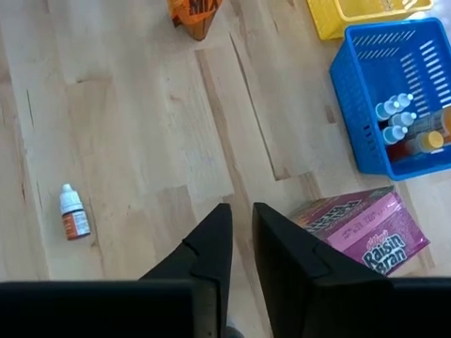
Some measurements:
Please state where the tiny dropper bottle is relative to the camera as three numbers (x, y, z) in cm, using axes x right, y down, z forward. Answer: -12.2, 3.7, 25.6
